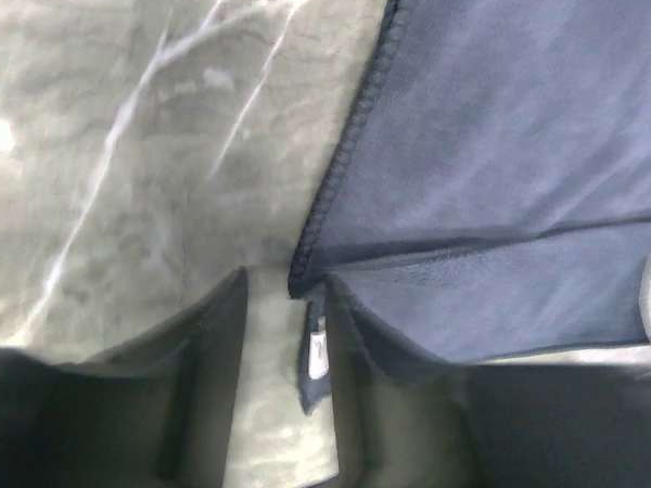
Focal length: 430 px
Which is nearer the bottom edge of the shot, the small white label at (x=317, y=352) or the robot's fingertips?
the small white label at (x=317, y=352)
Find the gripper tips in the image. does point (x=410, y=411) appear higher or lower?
lower
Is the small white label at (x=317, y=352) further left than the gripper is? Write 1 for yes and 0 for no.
0
